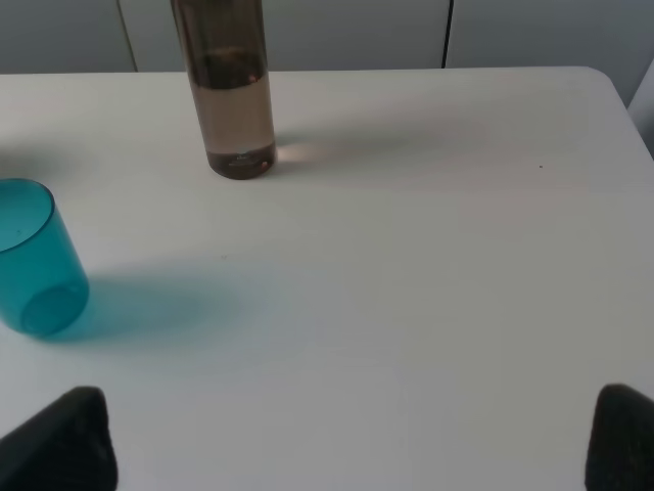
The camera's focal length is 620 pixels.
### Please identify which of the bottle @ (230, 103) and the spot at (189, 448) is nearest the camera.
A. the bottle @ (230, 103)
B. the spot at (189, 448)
B. the spot at (189, 448)

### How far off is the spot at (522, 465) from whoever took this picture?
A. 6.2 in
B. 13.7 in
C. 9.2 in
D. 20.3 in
B. 13.7 in

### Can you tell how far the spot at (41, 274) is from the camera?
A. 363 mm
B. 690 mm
A. 363 mm

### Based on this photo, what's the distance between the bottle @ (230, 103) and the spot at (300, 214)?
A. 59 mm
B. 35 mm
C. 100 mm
C. 100 mm

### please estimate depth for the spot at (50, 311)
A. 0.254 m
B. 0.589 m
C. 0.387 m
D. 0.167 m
C. 0.387 m

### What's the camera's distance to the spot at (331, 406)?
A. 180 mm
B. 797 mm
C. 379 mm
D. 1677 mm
C. 379 mm

